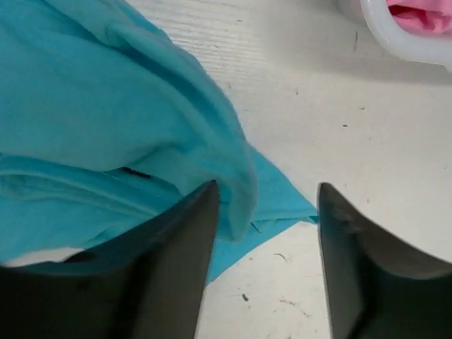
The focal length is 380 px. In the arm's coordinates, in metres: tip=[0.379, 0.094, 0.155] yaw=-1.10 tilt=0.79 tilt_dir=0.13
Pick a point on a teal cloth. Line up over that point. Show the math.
Teal cloth: at (90, 95)
Spot straight below the gripper: (225, 154)
Offset right in the picture ~ -0.077 m
Offset up in the picture ~ 0.037 m
Picture right, in the arm's axes = (cos(yaw), sin(yaw)) = (cos(-1.10), sin(-1.10)) = (0.454, -0.891)
Picture up, in the arm's axes = (-sin(yaw), cos(yaw)) = (0.891, 0.454)
Move = offset right * picture right + offset up * picture up = -0.077 * (0.454, -0.891) + 0.037 * (0.891, 0.454) = (-0.002, 0.085) m
New position = tip + move = (0.379, 0.094) + (-0.002, 0.085) = (0.377, 0.179) m
Distance to move = sqrt((-0.002)**2 + 0.085**2) = 0.085 m
Already lined up (within 0.02 m)? 0.085 >= 0.02, so no
